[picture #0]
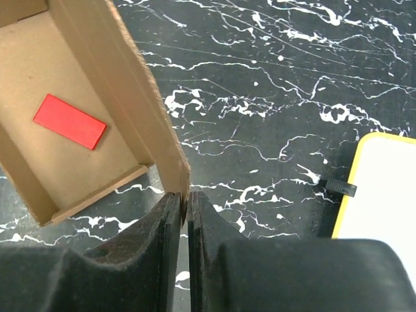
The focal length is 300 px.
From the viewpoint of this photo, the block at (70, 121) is 27.0 centimeters away.
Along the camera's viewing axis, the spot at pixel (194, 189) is 31.5 centimeters out.
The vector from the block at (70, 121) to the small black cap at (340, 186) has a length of 28.4 centimeters.
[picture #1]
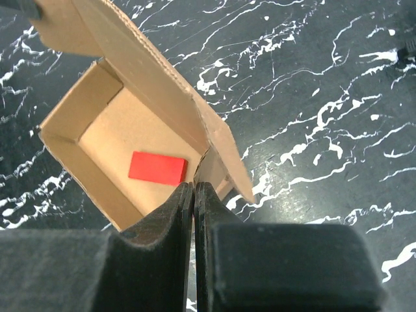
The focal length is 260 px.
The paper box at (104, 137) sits 29.3 centimeters from the camera.
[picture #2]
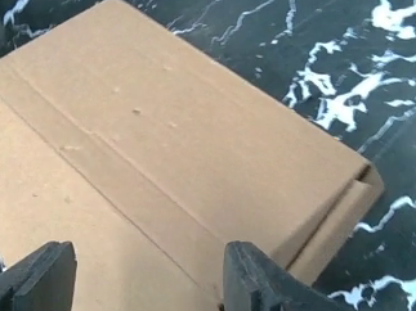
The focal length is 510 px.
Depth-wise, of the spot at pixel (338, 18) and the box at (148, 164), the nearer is the box at (148, 164).
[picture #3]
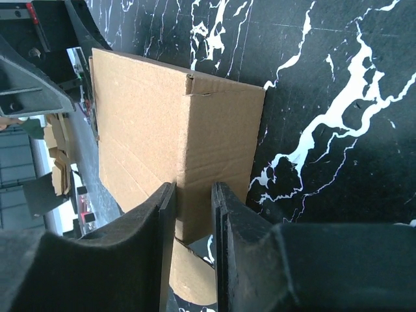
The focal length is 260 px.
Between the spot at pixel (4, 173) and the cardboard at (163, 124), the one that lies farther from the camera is the spot at pixel (4, 173).
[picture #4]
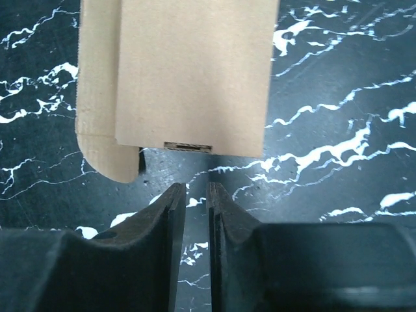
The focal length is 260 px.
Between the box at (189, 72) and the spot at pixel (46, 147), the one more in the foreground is the box at (189, 72).
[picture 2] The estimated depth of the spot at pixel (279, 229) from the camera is 19.9 centimeters.
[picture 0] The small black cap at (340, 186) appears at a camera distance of 32.5 centimeters.
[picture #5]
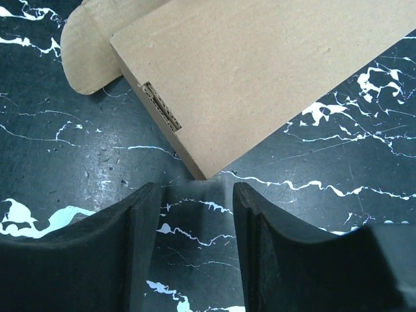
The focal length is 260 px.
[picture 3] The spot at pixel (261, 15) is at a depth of 13.7 centimeters.
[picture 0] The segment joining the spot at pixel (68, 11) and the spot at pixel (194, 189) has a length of 19.6 centimeters.
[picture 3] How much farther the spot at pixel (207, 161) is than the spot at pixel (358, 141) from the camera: 3.0 centimeters.
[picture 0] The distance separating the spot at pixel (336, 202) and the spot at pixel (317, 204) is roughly 2.7 centimeters.
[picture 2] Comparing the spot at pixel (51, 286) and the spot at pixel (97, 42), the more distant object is the spot at pixel (97, 42).
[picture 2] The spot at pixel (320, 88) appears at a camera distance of 28.4 centimeters.
